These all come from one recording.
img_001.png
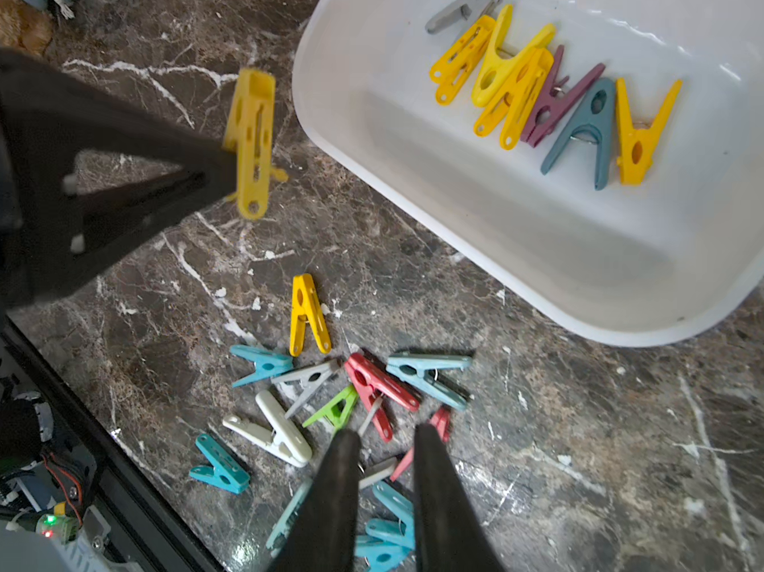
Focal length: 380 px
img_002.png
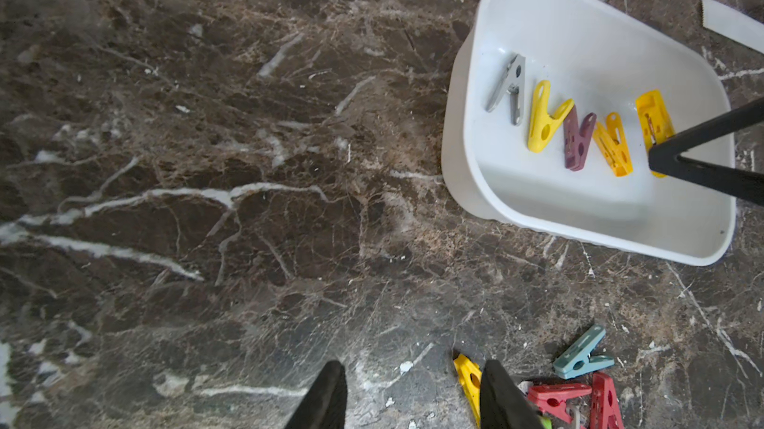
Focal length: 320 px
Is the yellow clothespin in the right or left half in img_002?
Right.
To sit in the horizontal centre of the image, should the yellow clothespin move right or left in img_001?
Right.
